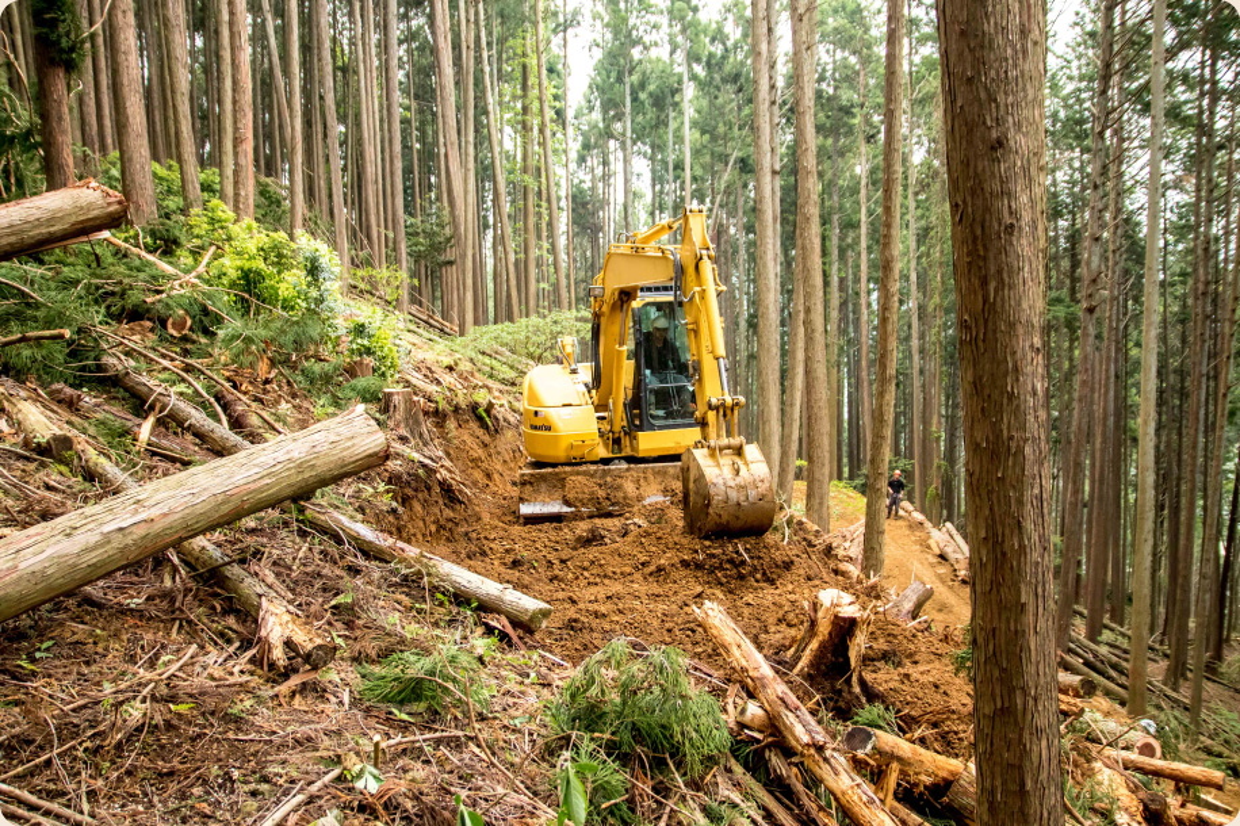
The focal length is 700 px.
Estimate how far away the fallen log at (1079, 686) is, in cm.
531.6
